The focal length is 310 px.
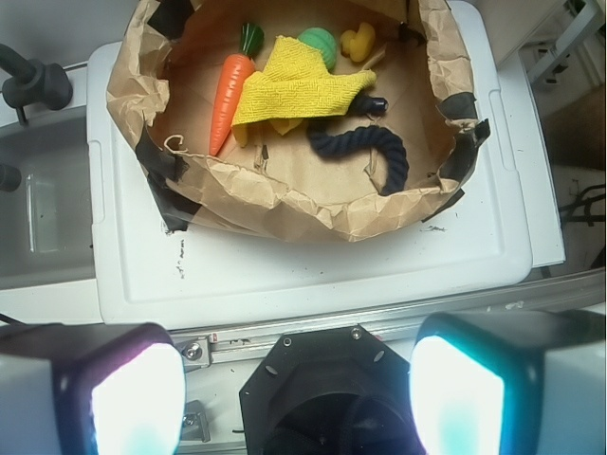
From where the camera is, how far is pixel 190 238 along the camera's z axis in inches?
12.04

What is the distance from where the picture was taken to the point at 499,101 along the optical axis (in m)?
0.311

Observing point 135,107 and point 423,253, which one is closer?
point 135,107

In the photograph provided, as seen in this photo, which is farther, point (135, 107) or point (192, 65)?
point (192, 65)

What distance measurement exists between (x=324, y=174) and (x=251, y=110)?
9.1 cm

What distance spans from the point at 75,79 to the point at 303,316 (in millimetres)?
364

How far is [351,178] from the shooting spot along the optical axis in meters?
0.301

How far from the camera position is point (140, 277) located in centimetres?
30.3

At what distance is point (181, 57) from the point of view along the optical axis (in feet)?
1.045

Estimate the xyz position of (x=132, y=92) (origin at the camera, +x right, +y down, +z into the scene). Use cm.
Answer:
(-11.1, -10.0, 21.6)

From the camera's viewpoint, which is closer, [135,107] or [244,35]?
[135,107]

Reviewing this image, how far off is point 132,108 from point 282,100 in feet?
0.388

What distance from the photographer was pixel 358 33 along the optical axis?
0.917 feet

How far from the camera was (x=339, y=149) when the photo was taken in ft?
0.958

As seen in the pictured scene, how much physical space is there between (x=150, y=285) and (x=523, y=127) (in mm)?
417

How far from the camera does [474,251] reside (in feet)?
0.995

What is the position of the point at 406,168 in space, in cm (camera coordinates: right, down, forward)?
(11.0, -6.0, 29.0)
